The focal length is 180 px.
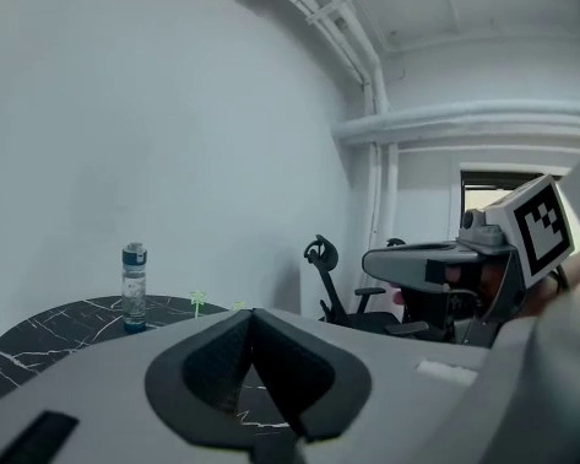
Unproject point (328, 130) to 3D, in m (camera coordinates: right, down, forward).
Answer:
(0.397, -0.968, 1.665)

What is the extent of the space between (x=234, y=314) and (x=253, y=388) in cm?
40.3

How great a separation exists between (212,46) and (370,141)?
5.305 ft

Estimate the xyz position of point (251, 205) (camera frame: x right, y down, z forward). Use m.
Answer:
(-0.228, -0.160, 1.098)

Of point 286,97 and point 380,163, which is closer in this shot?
point 286,97

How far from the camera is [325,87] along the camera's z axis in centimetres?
157.9

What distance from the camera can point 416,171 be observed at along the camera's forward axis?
67.61 inches

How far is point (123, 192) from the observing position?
0.555m

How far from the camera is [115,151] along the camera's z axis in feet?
1.631

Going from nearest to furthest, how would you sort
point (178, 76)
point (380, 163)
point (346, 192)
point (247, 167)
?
point (178, 76), point (247, 167), point (380, 163), point (346, 192)

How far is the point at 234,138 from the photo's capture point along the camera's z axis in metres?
0.929

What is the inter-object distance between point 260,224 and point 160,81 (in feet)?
3.185

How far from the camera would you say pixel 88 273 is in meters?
0.473

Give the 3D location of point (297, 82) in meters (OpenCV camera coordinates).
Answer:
(0.109, -1.210, 1.263)

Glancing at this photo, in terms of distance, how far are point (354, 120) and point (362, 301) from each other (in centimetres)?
159.3

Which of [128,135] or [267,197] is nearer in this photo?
[128,135]

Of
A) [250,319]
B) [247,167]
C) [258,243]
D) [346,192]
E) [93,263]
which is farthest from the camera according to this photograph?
[346,192]

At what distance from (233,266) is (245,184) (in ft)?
1.625

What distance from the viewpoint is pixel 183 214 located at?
781 mm

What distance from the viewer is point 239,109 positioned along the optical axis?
91.8 cm

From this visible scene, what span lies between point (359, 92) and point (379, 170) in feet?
3.286

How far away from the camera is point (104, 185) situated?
0.492 meters

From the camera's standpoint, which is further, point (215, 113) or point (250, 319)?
point (215, 113)
